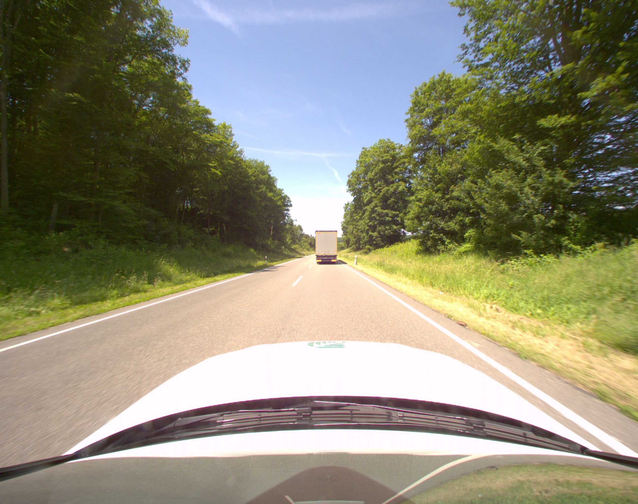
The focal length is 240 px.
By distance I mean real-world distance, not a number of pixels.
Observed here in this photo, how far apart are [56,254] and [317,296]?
46.5 feet

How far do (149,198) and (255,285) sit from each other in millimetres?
28745

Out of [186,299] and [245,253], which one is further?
[245,253]

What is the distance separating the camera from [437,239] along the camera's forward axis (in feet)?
61.2

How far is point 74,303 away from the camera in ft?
24.6

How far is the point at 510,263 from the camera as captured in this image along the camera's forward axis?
342 inches

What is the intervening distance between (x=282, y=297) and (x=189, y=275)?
30.7ft

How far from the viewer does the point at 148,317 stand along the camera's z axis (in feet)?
18.8

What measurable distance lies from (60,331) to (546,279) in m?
12.4

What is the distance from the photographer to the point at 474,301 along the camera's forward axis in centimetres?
727

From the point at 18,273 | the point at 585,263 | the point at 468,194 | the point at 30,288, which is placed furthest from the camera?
the point at 468,194

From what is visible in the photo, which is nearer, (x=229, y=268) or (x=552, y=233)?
(x=552, y=233)

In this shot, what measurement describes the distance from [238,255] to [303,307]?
2737 centimetres

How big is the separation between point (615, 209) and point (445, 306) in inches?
341

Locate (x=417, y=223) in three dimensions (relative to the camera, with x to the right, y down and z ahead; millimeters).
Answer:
(7776, -2256, 19747)

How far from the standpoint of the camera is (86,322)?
5383 mm

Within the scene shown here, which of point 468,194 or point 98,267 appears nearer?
point 98,267

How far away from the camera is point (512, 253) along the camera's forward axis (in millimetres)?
10418

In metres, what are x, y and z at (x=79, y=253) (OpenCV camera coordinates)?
(-13.94, 0.14, 13.64)

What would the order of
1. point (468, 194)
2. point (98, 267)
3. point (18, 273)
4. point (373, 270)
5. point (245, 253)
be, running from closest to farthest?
point (18, 273) → point (98, 267) → point (468, 194) → point (373, 270) → point (245, 253)

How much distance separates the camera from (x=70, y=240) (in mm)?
14450

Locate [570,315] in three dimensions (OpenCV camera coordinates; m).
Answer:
(4.95, 1.29, 4.79)

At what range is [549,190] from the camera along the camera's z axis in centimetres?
852
